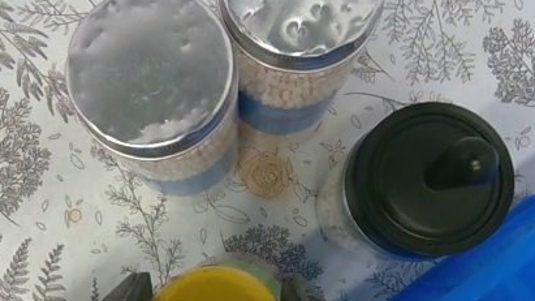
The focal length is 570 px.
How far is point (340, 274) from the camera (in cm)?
32.4
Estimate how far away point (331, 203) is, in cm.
28.2
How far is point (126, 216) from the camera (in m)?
0.33
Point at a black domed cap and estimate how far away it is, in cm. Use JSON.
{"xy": [430, 177], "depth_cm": 21.1}
